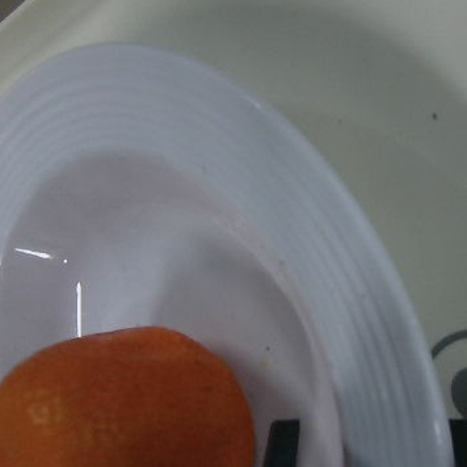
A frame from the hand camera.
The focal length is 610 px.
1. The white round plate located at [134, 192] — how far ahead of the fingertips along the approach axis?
37 mm.
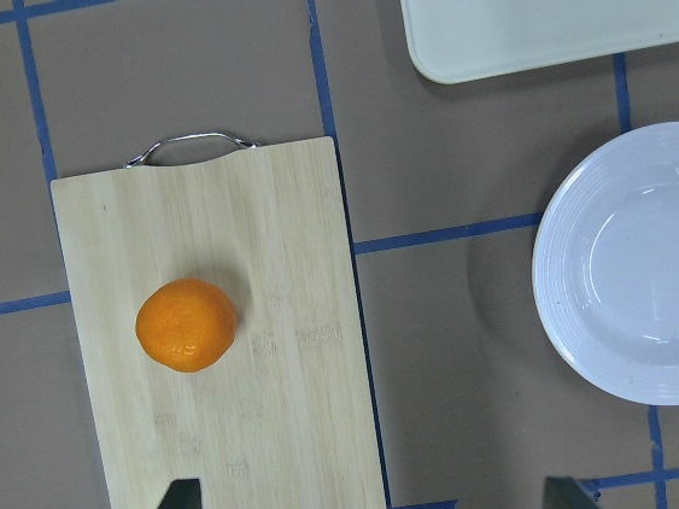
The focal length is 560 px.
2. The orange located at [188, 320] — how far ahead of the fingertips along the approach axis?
253 mm.
